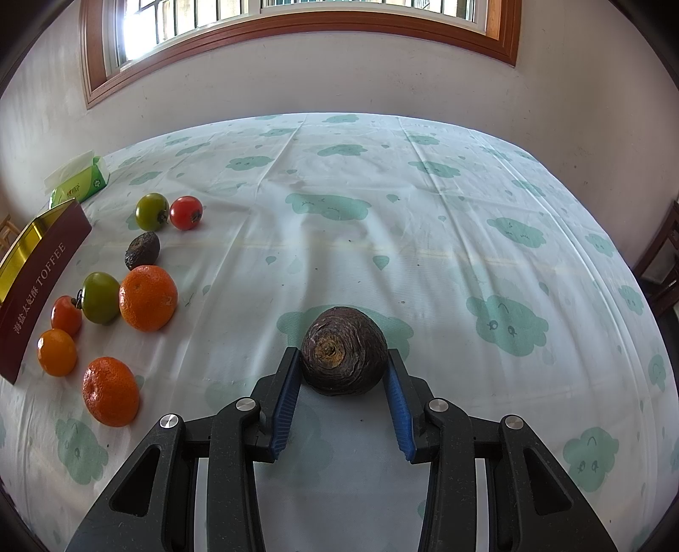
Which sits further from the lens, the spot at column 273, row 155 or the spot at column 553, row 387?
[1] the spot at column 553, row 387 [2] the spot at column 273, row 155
2
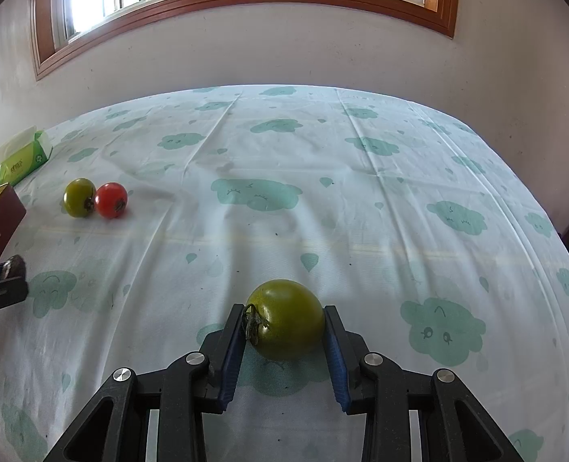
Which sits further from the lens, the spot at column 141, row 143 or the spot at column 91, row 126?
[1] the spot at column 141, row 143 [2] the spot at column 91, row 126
2
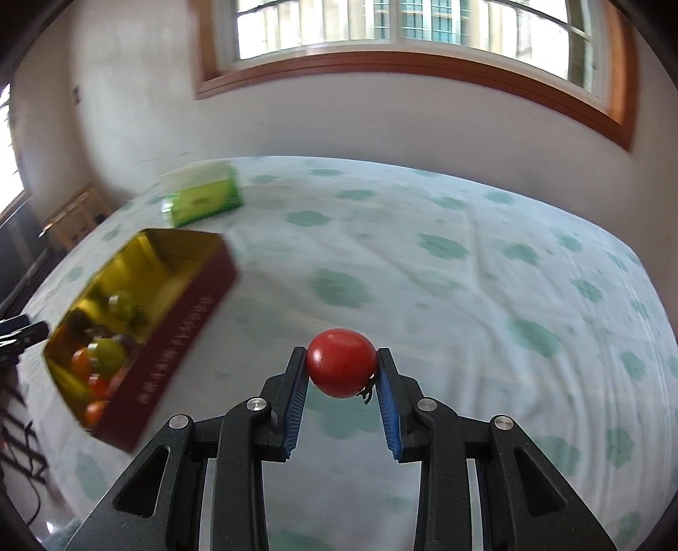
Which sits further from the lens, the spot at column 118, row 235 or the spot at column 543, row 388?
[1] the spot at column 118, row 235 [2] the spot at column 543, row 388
1
